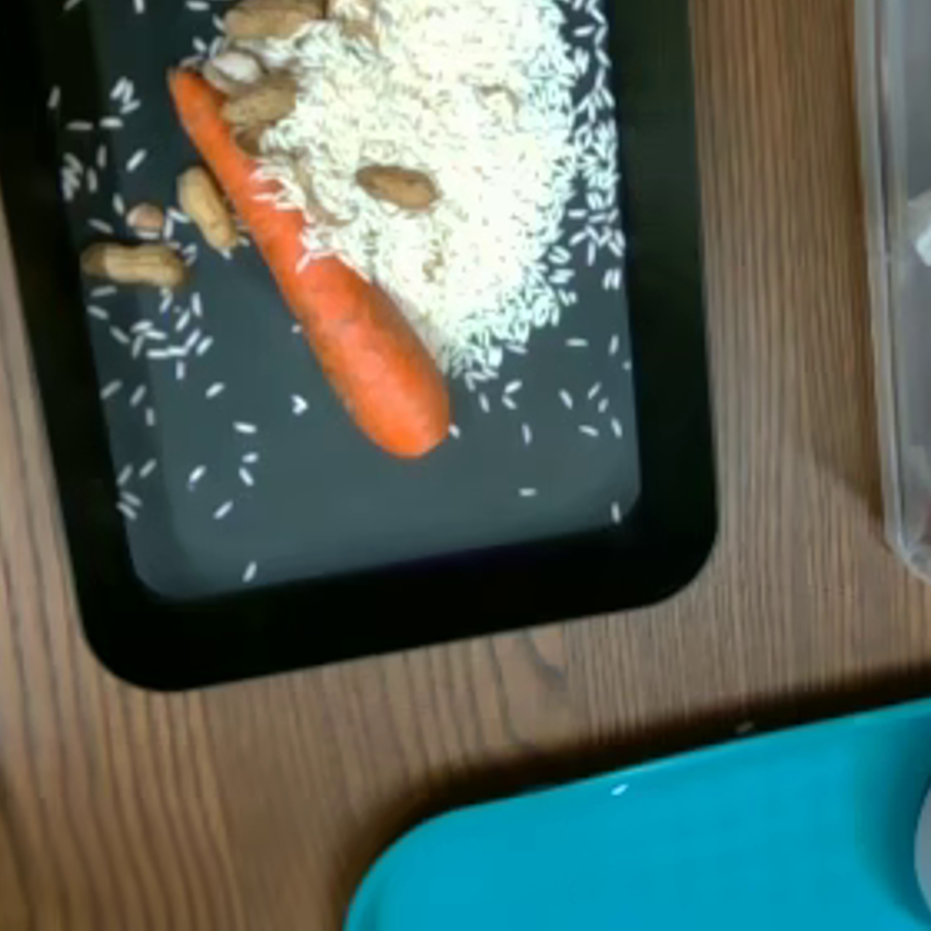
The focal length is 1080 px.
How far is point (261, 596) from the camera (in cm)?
34.3
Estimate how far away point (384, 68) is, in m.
0.30
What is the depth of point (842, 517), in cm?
37.4
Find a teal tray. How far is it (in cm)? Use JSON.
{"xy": [749, 832], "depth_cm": 39.1}
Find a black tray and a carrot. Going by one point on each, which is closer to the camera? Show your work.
Black tray: pixel (374, 553), depth ≈ 34.6 cm
Carrot: pixel (380, 370), depth ≈ 31.2 cm
Compare the depths: 31.2 < 34.6
Closer: carrot
